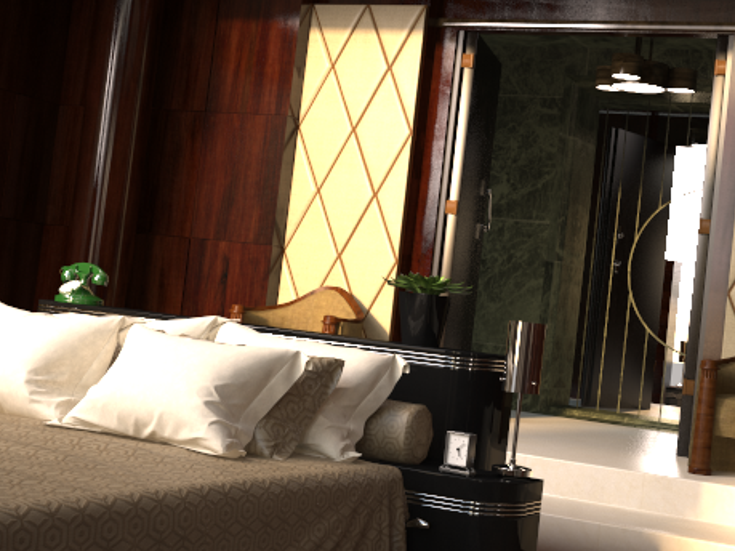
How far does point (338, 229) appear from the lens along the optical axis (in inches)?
257

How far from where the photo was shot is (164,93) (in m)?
6.93

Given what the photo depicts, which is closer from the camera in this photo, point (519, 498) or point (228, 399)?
point (228, 399)

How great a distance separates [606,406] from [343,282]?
210 cm

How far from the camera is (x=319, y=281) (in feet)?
21.5

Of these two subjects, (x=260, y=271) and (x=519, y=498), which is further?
(x=260, y=271)

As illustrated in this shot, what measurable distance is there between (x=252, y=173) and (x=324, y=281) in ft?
2.02

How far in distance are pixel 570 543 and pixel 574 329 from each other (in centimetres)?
339

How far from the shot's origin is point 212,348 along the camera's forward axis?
3380 millimetres

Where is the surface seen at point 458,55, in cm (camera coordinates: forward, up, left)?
(649, 101, -42)

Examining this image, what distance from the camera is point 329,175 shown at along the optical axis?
21.6 feet

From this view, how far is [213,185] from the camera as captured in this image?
6756mm

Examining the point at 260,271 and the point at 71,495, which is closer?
the point at 71,495

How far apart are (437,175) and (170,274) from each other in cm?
139

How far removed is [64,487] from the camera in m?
2.51

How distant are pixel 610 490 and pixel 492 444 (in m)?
1.39

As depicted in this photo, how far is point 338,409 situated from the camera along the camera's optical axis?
3.56m

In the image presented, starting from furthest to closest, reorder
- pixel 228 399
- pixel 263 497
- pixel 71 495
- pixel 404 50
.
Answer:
pixel 404 50 → pixel 228 399 → pixel 263 497 → pixel 71 495

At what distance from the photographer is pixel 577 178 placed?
797 centimetres

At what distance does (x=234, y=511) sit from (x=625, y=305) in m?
5.31

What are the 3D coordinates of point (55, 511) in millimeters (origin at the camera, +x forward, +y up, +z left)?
(2368, -386, 511)

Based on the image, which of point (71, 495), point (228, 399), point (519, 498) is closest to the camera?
point (71, 495)

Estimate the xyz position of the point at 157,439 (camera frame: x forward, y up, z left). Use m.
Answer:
(3.34, -0.38, 0.49)
